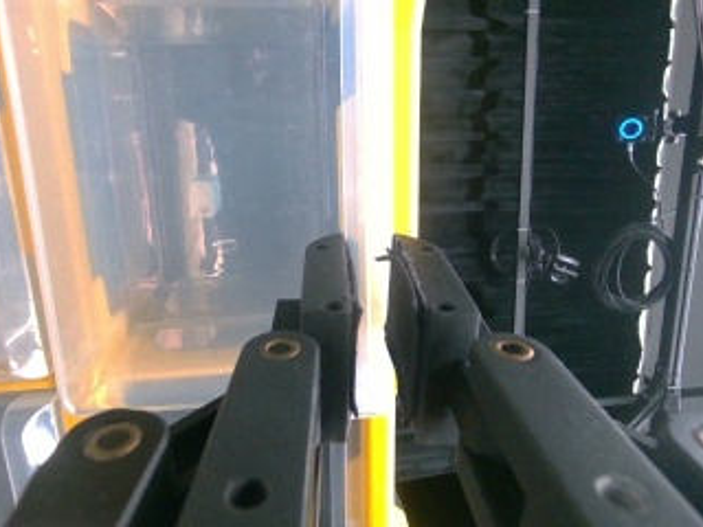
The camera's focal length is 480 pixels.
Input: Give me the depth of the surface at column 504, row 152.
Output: ~2.18 m.
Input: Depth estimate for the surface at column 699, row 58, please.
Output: ~1.23 m.
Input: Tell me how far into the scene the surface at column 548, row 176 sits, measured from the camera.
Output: ~2.22 m.
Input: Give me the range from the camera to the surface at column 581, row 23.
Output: ~2.16 m.
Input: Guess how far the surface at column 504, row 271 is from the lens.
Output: ~2.27 m.
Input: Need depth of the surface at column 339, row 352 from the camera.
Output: ~0.08 m.
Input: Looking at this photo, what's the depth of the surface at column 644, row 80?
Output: ~2.25 m.
